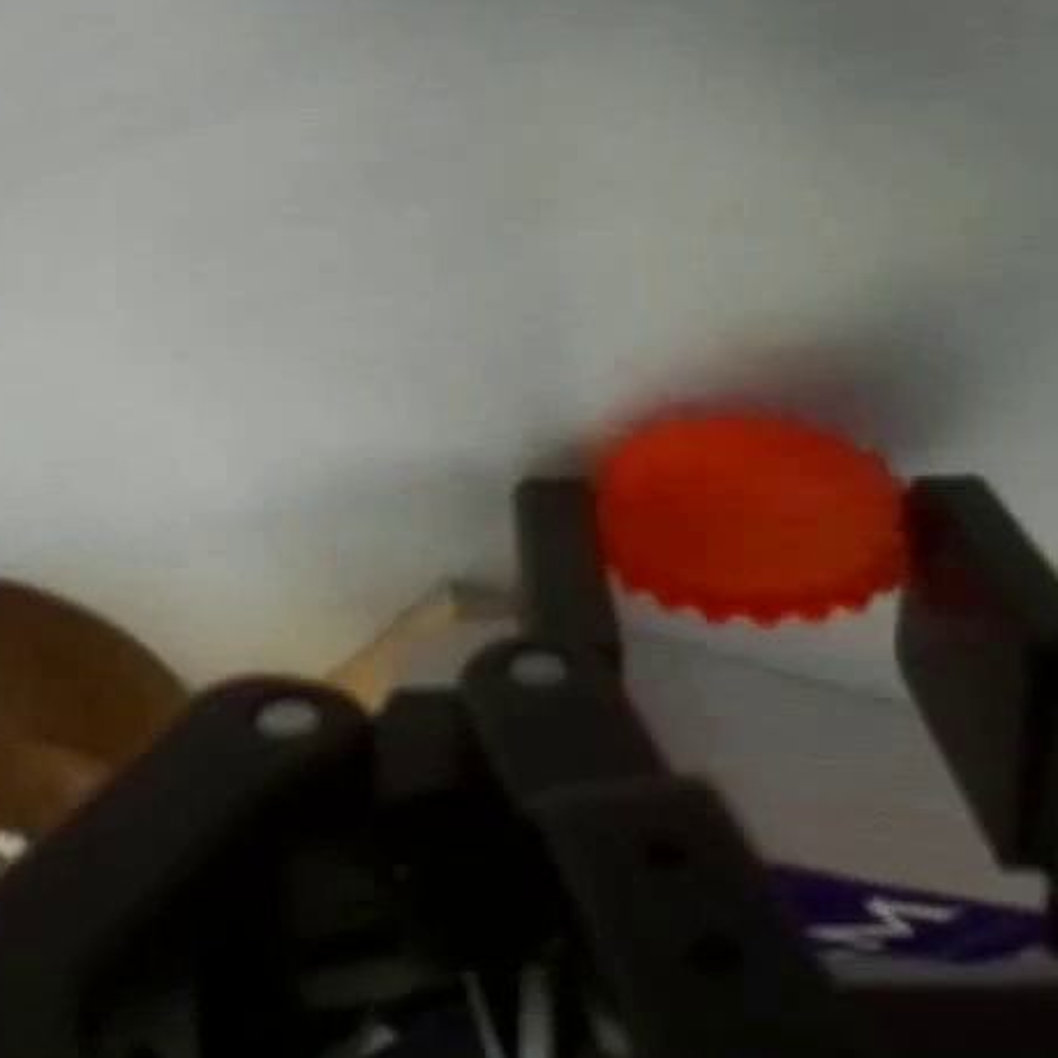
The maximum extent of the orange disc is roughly 2.9 centimetres.
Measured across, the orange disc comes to 2.0 centimetres.
